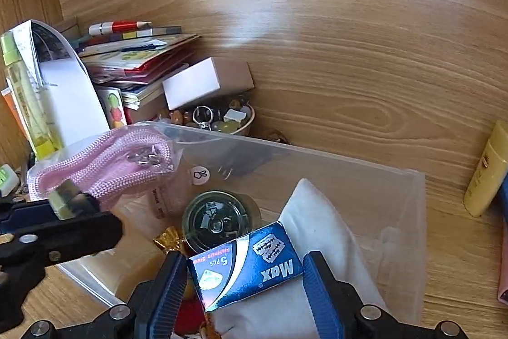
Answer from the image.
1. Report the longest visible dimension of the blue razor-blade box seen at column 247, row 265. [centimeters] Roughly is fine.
about 5 cm
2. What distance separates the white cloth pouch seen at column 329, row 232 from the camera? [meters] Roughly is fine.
about 0.11 m
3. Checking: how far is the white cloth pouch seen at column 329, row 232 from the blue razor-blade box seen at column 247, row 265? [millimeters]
about 37 mm
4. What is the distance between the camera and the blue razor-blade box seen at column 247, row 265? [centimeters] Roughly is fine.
about 12 cm
